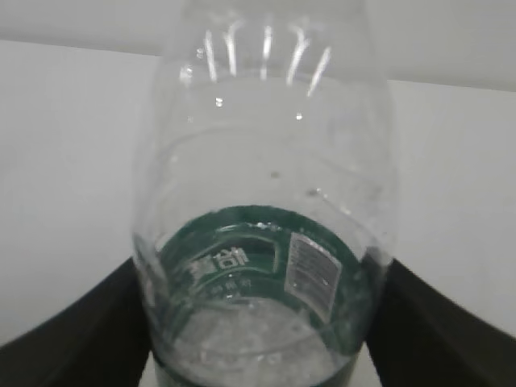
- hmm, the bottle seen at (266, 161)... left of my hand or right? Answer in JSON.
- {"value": "right"}
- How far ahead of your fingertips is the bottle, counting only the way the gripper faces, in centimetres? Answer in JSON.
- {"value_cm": 16.7}
